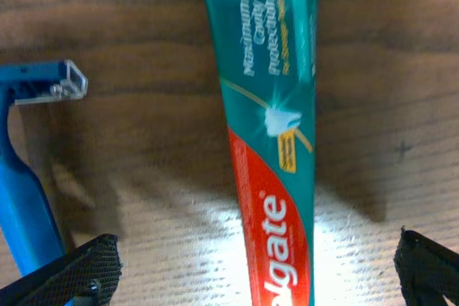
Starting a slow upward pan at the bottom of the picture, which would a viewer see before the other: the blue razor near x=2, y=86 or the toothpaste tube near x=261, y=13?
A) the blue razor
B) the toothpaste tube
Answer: A) the blue razor
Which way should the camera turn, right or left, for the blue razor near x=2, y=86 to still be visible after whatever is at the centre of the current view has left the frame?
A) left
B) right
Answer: A) left
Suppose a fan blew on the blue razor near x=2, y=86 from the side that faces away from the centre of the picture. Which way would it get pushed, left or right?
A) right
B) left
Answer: A) right
